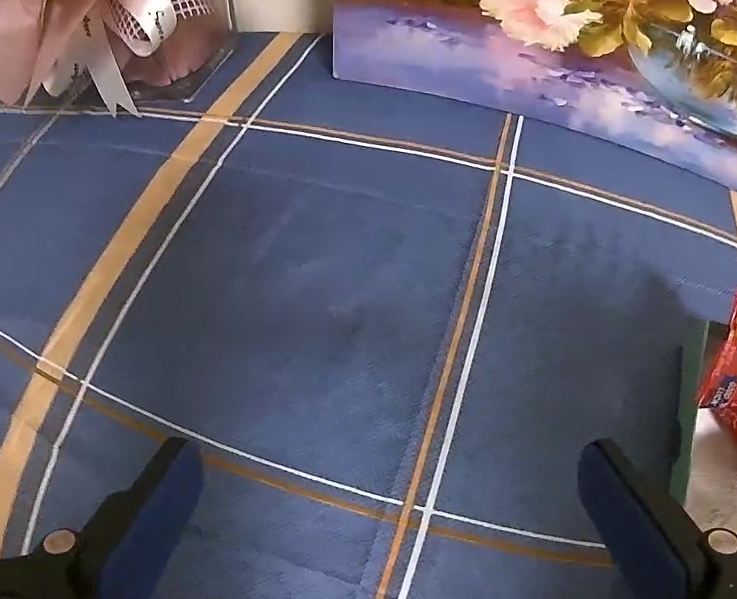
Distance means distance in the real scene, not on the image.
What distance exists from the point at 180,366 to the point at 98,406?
0.184 feet

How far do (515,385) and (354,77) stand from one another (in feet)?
0.919

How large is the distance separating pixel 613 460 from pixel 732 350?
0.538 feet

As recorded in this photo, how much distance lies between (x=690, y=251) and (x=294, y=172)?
281 millimetres

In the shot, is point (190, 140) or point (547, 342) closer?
point (547, 342)

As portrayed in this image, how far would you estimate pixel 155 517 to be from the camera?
0.081 m

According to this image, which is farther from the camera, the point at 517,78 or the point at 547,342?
the point at 517,78

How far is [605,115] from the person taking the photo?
1.021 ft

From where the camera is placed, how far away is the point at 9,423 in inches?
8.78

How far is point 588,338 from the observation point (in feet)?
0.794

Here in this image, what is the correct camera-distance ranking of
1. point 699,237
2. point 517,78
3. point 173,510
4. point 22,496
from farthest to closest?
point 517,78, point 699,237, point 22,496, point 173,510

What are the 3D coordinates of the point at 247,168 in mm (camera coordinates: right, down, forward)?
(-86, -93, 317)

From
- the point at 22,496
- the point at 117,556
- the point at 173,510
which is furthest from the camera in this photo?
the point at 22,496

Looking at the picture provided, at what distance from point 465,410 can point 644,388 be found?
0.104m

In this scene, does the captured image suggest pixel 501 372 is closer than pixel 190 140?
Yes

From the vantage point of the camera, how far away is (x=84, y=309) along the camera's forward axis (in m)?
0.263

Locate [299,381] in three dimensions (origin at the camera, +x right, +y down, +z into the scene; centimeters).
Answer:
(-3.5, 4.2, 23.6)

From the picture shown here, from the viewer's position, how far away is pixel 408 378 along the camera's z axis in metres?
0.235

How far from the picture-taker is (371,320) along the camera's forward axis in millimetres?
252

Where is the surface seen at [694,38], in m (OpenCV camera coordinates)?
(0.228, -0.188, 0.237)

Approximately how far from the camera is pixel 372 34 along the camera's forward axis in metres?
0.330

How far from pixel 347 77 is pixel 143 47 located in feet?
0.569

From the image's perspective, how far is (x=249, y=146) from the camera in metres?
0.330
